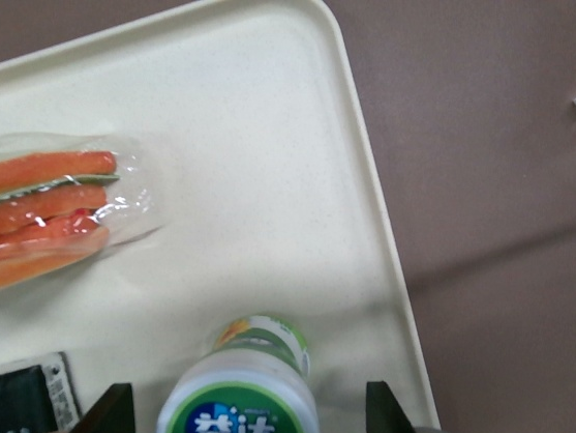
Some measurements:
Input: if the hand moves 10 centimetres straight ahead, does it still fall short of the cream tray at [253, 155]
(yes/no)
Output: no
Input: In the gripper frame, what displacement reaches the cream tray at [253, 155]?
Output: left by 0.003 metres, up by 0.094 metres, forward by 0.060 metres
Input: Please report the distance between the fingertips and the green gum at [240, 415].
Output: roughly 0.031 metres
